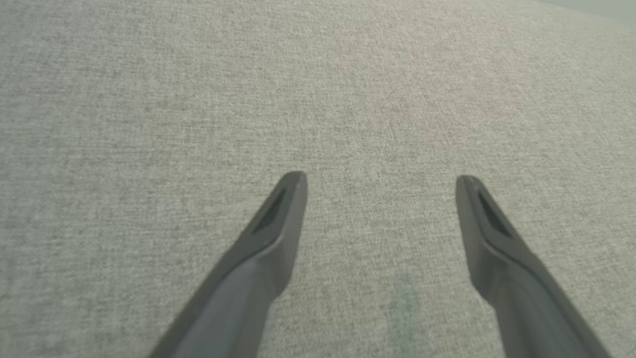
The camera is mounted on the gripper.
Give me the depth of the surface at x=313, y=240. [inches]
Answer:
5.2
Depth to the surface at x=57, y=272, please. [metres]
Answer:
0.113
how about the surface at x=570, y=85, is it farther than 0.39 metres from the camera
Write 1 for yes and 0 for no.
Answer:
0
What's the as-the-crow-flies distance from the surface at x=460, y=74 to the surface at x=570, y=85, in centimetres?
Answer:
9.5
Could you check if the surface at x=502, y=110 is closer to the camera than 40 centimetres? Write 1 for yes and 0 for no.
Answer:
1
